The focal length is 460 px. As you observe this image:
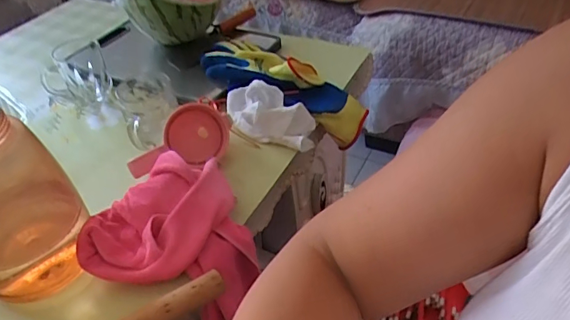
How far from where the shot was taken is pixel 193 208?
1.607 ft

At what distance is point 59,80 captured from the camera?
30.56 inches

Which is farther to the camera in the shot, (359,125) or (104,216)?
(359,125)

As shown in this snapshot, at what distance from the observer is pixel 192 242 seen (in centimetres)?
49.6

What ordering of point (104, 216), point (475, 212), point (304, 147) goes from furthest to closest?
1. point (304, 147)
2. point (104, 216)
3. point (475, 212)

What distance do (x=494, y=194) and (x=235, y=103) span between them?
49.3 cm

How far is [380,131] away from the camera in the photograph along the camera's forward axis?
1.266 meters

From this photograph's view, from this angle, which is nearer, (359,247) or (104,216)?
(359,247)

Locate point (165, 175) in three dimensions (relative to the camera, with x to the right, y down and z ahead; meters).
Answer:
(-0.133, 0.017, 0.511)

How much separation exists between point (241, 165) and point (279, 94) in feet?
0.417

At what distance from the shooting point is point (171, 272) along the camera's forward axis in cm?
49.1

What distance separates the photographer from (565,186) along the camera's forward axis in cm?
23.6

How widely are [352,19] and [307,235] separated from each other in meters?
1.072

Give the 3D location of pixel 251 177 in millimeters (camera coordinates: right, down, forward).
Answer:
(-45, 24, 617)

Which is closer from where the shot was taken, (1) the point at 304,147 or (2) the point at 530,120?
(2) the point at 530,120

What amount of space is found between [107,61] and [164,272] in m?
0.673

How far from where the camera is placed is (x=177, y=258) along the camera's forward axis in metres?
0.488

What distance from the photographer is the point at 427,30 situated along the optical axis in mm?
1128

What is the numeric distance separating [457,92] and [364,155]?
34.5cm

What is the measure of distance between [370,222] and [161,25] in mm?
595

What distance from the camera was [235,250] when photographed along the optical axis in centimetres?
52.2

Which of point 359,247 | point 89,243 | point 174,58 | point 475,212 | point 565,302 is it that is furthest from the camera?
point 174,58

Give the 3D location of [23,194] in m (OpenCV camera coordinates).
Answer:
(-0.288, 0.038, 0.508)
